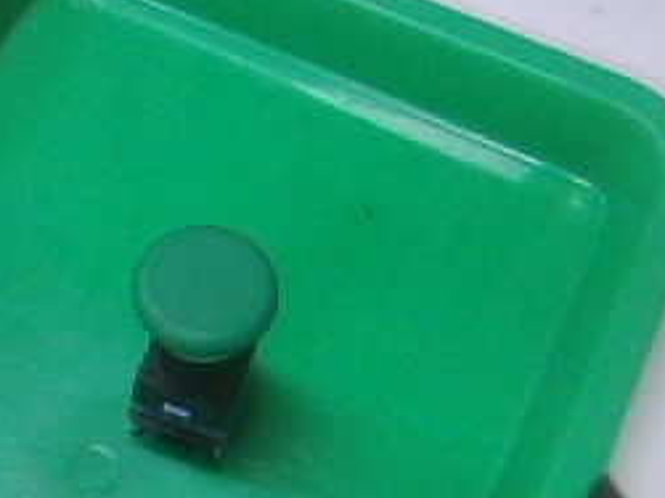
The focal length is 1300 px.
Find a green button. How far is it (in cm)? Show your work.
Pixel: (207, 295)
Edges: (133, 294), (276, 294)
Apparent span = 276 − 133 = 143 px
Physical span ≈ 3.6 cm
Depth = focal length × physical span / apparent span = 1300 × 3.6 / 143 = 32.7 cm
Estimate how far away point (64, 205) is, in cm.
43.0
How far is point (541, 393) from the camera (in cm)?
39.7
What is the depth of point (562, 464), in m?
0.362
